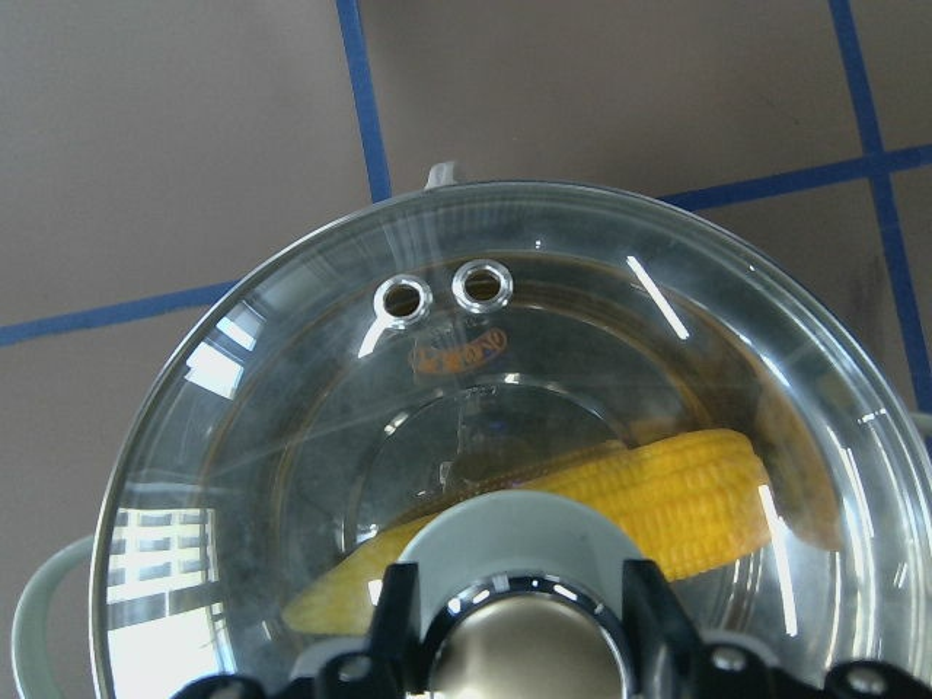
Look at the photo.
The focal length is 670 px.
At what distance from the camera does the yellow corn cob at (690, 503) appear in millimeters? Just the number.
227
